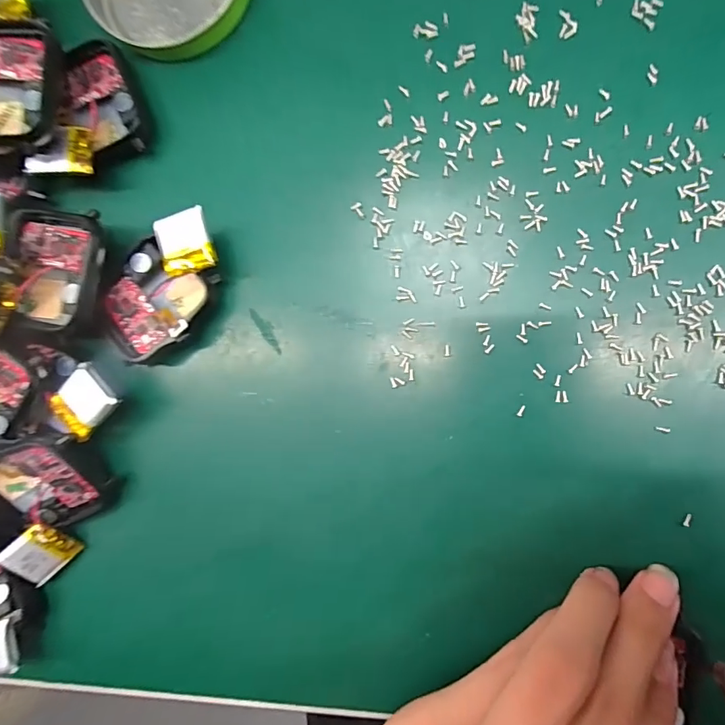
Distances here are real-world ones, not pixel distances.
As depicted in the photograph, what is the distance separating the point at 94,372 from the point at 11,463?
0.042m

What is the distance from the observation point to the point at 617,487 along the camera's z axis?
0.153 m

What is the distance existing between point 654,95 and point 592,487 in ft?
0.458

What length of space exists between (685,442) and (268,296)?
16.0cm

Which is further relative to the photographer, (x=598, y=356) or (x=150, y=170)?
(x=150, y=170)

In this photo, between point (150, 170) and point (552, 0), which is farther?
point (150, 170)

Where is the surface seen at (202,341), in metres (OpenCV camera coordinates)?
(-0.059, -0.008, 0.187)

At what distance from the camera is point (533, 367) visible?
0.528 ft

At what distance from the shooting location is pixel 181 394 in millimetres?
195

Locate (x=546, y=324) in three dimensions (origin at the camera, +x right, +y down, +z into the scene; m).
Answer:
(0.066, -0.014, 0.160)

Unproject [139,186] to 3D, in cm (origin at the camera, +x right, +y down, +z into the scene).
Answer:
(-8.8, -7.1, 20.3)

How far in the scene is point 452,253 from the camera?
169 mm

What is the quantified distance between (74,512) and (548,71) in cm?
24.3

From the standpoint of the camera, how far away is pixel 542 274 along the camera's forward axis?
16.1 centimetres

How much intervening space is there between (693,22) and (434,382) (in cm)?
15.6

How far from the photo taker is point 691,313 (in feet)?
0.489

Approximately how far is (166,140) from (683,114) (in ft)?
0.642

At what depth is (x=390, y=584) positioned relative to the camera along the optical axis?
0.174 metres

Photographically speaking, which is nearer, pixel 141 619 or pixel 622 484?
pixel 622 484

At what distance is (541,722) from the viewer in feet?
0.353

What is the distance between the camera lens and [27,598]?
196 millimetres
